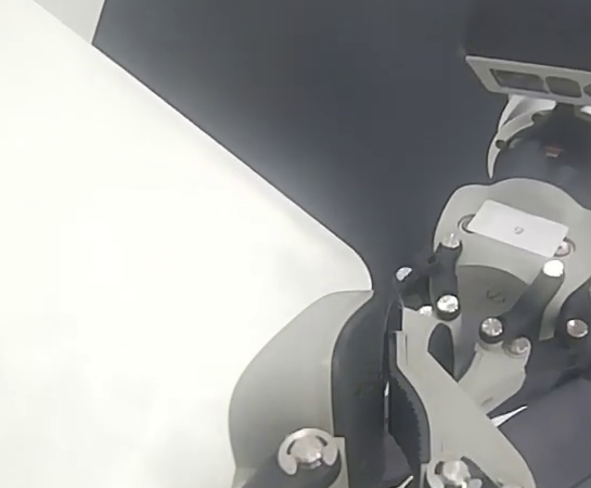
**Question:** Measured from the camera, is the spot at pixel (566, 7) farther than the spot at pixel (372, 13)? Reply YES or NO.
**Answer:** NO

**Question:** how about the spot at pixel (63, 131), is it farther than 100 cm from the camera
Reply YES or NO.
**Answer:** NO

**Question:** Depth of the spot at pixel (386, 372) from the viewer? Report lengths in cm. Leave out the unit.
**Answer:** 11.5

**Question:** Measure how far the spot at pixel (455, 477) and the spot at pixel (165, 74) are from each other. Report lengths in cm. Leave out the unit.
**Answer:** 92.2

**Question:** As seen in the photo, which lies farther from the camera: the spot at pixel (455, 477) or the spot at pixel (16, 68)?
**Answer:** spot at pixel (16, 68)

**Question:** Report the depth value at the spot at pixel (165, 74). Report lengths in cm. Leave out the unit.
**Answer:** 91.9

